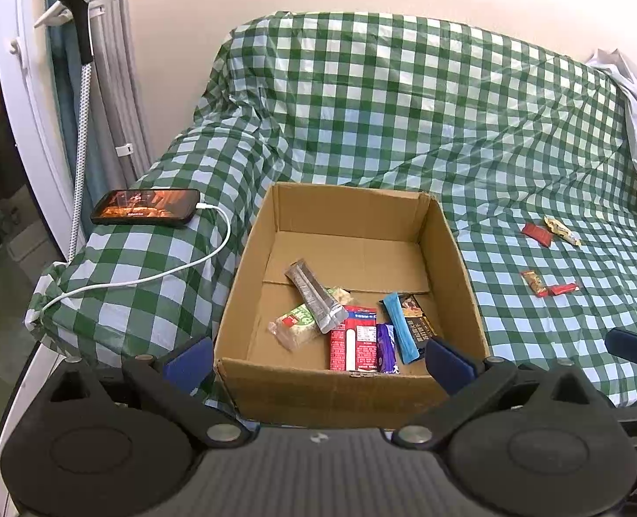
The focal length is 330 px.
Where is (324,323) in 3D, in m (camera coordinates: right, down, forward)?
(0.008, 0.080, 0.393)

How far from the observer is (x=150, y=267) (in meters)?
0.338

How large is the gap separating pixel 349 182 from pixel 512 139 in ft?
1.452

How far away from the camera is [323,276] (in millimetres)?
507

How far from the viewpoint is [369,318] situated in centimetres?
41.8

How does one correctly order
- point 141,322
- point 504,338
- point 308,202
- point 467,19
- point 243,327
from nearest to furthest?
point 141,322 < point 243,327 < point 504,338 < point 308,202 < point 467,19

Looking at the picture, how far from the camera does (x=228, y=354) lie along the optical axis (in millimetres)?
318

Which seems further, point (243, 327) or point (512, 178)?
point (512, 178)

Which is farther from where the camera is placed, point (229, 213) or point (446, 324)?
point (229, 213)

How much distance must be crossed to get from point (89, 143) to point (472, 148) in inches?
38.34

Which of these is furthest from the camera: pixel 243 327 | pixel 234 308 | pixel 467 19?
pixel 467 19

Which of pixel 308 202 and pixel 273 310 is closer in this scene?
pixel 273 310

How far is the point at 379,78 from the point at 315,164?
0.866 ft

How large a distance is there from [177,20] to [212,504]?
1085 millimetres

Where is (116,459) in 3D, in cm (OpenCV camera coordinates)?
(-3.8, 3.8, 4.4)

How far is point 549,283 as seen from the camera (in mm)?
527

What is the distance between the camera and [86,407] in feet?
0.184

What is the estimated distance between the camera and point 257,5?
682mm

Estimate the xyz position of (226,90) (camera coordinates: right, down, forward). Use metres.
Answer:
(-0.230, -0.421, 0.713)

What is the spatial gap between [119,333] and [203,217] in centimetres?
21.7

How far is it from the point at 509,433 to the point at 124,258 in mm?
390

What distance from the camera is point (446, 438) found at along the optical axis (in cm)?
5.7

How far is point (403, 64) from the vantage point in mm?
652
